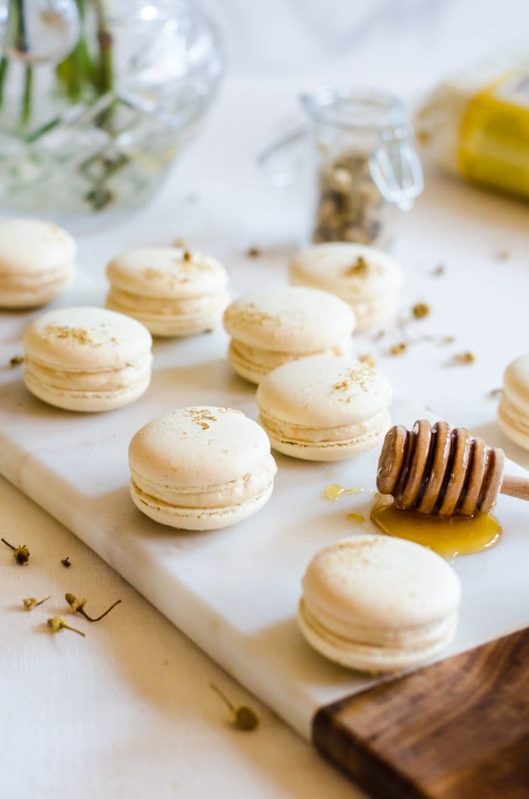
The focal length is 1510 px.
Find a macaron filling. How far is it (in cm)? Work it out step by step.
Position in the image: (207, 492)
Edge pixels: (135, 489), (270, 484)
Apparent size = √((270 − 135)² + (489 − 484)²) = 135 px
True size ≈ 4.3 cm
Distance from the camera = focal length × true size / apparent size = 1510 × 4.3 / 135 = 48.1 cm
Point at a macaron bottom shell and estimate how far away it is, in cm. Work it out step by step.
Position in the image: (378, 650)
Edge pixels: (307, 641), (443, 648)
Apparent size = √((443 − 307)² + (648 − 641)²) = 136 px
True size ≈ 3.8 cm
Distance from the camera = focal length × true size / apparent size = 1510 × 3.8 / 136 = 42.2 cm
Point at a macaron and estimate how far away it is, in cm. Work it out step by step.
Position in the image: (378, 603)
Edge pixels: (300, 602), (458, 605)
Apparent size = √((458 − 300)² + (605 − 602)²) = 158 px
True size ≈ 4.5 cm
Distance from the camera = focal length × true size / apparent size = 1510 × 4.5 / 158 = 43.0 cm
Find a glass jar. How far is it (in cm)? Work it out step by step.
Position in the image: (352, 165)
Edge pixels: (341, 87), (365, 243)
Apparent size = √((365 − 341)² + (243 − 87)²) = 158 px
True size ≈ 7.2 cm
Distance from the camera = focal length × true size / apparent size = 1510 × 7.2 / 158 = 68.8 cm
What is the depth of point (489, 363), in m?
0.62
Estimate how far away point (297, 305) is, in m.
0.56
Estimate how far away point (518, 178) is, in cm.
76.9
